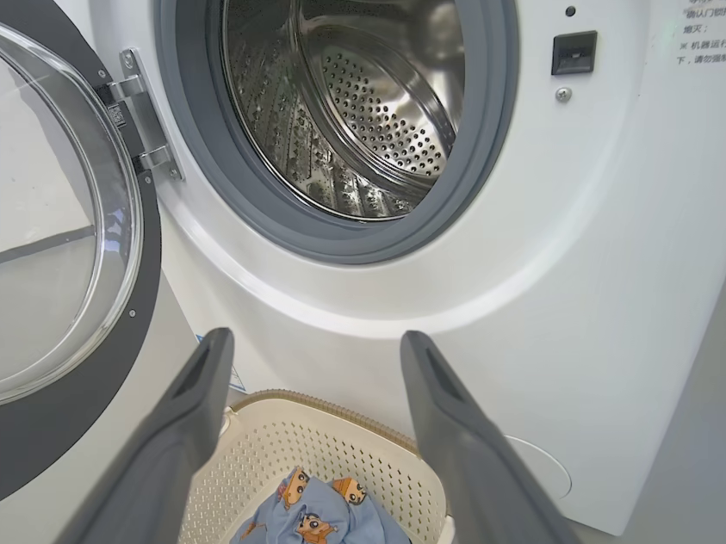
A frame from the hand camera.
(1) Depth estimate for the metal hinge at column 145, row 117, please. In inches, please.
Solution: The camera is 15.6 in from the metal hinge at column 145, row 117.
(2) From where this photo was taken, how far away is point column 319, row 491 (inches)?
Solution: About 17.0 in from the camera.
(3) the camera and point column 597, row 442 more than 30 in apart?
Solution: No.
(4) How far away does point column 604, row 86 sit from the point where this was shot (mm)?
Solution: It's roughly 248 mm from the lens.
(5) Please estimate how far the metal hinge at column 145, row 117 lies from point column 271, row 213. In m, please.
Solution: I'd say 0.157 m.
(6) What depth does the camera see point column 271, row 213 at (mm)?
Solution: Point column 271, row 213 sits about 425 mm away.
